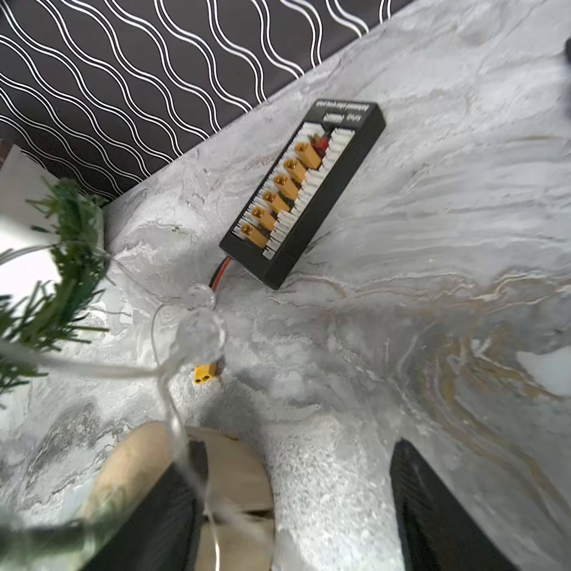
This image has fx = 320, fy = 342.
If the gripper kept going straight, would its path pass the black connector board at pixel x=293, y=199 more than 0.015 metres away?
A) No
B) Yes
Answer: B) Yes
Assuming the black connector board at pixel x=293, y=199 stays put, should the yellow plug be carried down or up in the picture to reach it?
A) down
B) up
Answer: B) up
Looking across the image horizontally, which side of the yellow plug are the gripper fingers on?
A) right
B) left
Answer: A) right
